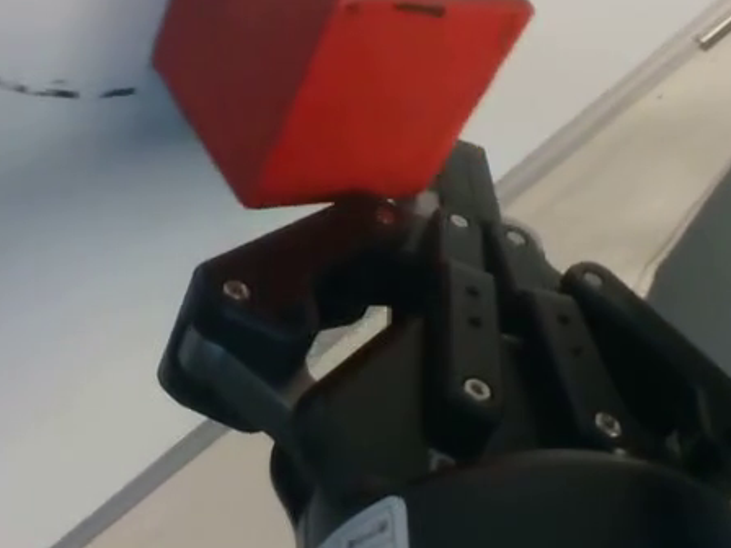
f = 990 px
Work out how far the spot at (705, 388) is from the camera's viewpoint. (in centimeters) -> Somewhere near 16.2 centimeters.
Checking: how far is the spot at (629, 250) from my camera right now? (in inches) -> Approximately 18.4 inches.
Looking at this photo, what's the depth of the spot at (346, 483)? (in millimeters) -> Somewhere near 126 millimeters.
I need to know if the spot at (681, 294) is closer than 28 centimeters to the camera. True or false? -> false
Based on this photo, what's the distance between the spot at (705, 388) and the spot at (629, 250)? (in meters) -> 0.315 meters or so.
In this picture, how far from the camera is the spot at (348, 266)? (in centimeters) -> Roughly 17.6 centimeters.
